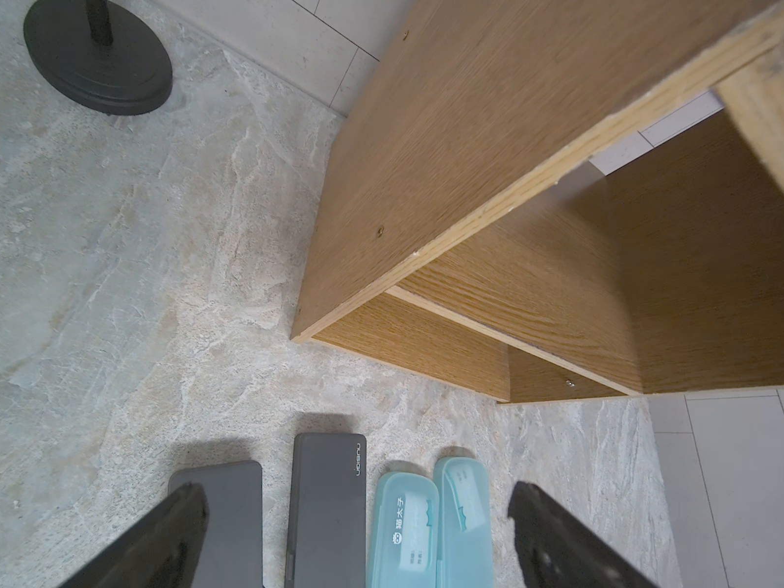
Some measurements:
Query: Before grasping the round black stand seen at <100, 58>, should you move the gripper right? True or false?
Result: False.
Query: Is the teal case seen at <430, 537> left or right of the robot hand?
Result: right
Query: Please estimate how far the teal case seen at <430, 537> lies ahead of the gripper tips along its pointing axis. Report lengths in centimeters. Round it. Leave out the unit.
Result: 14
Query: The branded matte black rectangular case seen at <326, 558> is the target. How far do I shift sideways and vertically to align, in centimeters? Round it. Leave out the unit. Use signs: + is right and down.
Result: [-3, 22]
Query: What's the along-axis gap between the gripper tips and the round black stand, in centimeters? Round it. Leave out the unit.
Result: 30
